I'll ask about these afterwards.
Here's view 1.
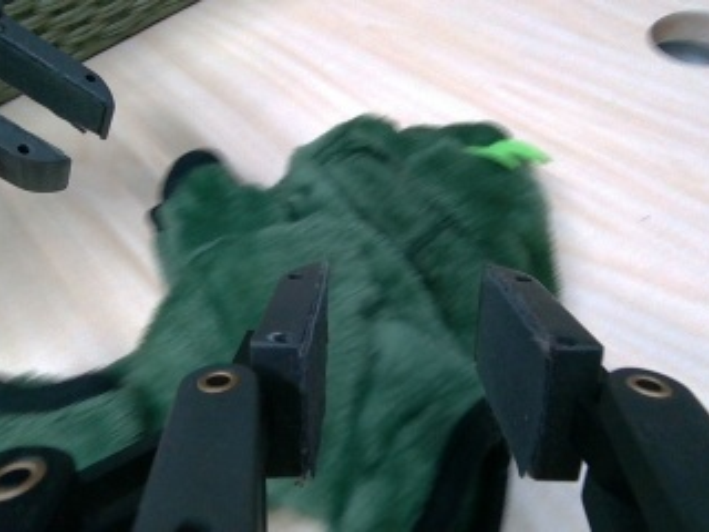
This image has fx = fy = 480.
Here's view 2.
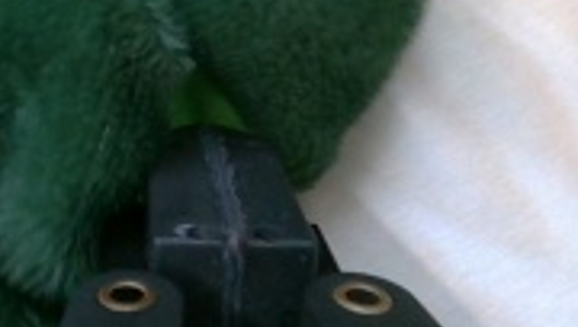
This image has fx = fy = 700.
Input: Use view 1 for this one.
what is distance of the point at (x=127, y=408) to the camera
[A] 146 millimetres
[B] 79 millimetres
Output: A
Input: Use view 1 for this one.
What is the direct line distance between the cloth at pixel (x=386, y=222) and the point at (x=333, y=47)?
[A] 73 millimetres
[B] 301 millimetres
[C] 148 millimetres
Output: C
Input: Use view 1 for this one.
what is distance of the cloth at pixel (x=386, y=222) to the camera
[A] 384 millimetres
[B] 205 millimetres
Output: B
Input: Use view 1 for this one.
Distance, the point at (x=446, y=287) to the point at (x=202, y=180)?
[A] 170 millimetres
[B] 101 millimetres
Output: B
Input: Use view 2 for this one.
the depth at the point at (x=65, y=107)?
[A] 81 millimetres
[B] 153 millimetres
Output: A
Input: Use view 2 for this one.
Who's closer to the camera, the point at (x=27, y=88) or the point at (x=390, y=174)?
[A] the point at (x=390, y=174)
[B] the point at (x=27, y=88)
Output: B
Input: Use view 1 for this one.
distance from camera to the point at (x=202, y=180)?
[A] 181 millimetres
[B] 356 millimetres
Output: A
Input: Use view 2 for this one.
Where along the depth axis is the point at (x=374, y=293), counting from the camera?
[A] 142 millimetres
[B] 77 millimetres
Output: B
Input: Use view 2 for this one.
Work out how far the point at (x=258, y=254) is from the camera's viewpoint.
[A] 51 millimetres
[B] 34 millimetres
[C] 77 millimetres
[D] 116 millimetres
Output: C
